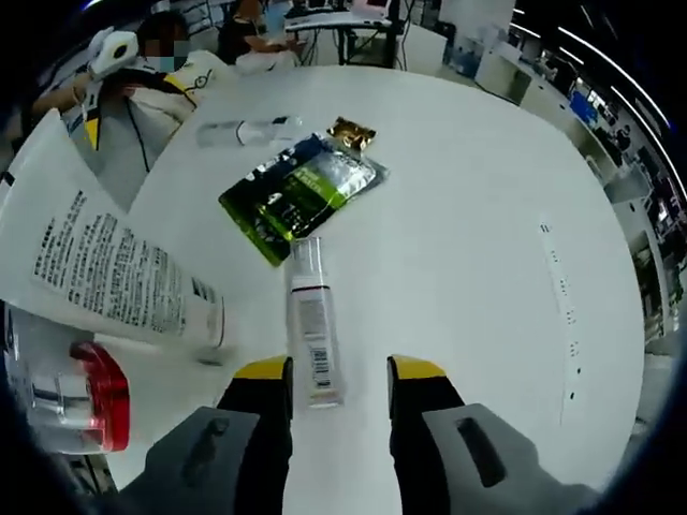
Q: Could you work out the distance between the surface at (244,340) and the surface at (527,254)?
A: Looks like 31.1cm.
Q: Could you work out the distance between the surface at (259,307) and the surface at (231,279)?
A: Looks like 3.8cm.
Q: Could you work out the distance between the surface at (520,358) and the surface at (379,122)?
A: Looks like 35.0cm.
